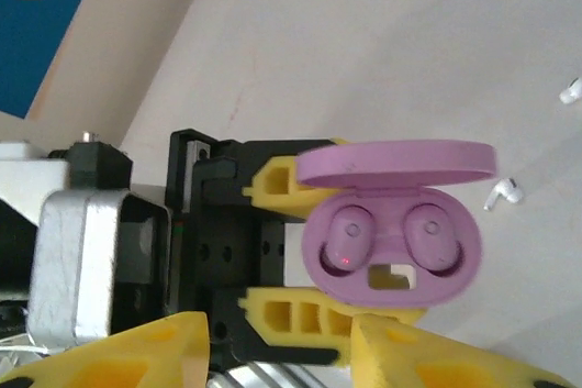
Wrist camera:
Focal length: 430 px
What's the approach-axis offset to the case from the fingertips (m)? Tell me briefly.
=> 0.035m.
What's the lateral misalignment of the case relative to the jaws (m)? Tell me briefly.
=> Around 0.031m to the right.
